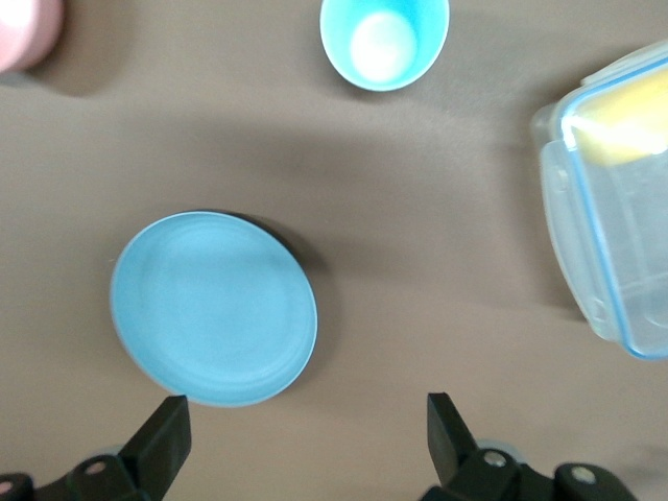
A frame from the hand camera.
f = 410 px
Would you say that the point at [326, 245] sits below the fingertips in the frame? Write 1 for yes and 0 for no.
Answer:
0
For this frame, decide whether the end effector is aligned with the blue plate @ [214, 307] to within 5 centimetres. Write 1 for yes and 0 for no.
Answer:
0
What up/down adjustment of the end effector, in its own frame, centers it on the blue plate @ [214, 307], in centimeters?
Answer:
2.1 centimetres down
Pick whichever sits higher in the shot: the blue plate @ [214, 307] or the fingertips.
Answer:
the blue plate @ [214, 307]
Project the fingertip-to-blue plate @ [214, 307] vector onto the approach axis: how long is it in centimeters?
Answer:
23.0 centimetres
